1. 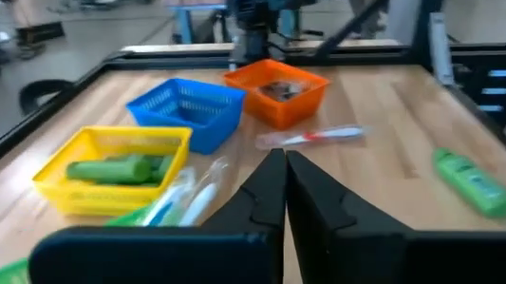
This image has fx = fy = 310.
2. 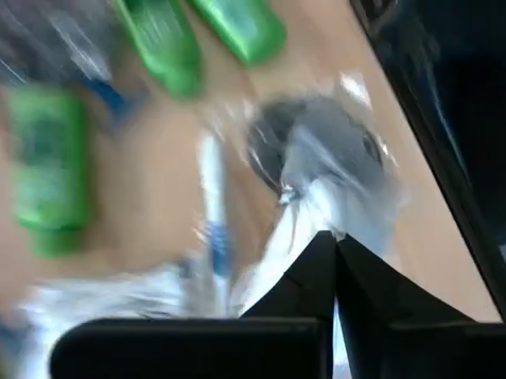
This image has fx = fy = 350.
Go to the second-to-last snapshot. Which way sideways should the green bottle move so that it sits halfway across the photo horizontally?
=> Left.
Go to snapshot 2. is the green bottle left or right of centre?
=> Left.
